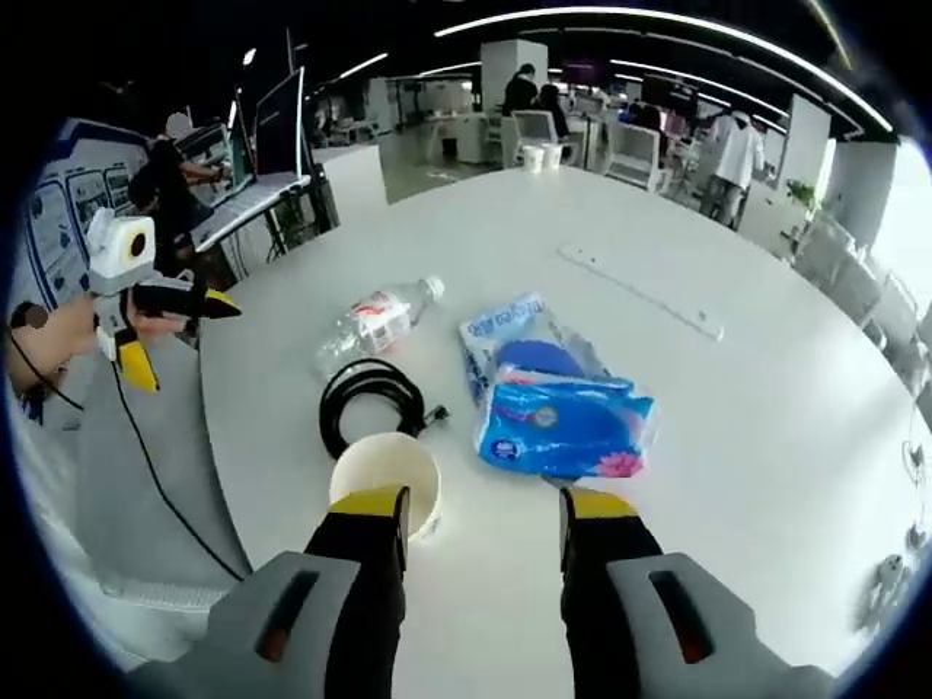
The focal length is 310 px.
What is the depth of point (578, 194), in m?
0.700
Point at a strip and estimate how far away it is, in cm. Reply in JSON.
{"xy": [641, 289], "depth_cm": 41.1}
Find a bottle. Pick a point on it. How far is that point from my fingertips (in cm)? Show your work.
Where the fingertips would meet: pixel (506, 480), depth ≈ 12.8 cm
Bottle: pixel (376, 322), depth ≈ 30.6 cm
Forward = object depth − fingertip depth = 30.6 − 12.8 = 17.8 cm
Right of the fingertips ≈ -12.0 cm
Down from the fingertips ≈ -8.9 cm
Distance = √(forward² + right² + down²) = √(17.8² + (-12.0)² + (-8.9)²) = 23.2 cm
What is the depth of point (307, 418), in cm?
28.1
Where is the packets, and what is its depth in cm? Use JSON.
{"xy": [561, 415], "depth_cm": 23.7}
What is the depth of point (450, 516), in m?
0.219
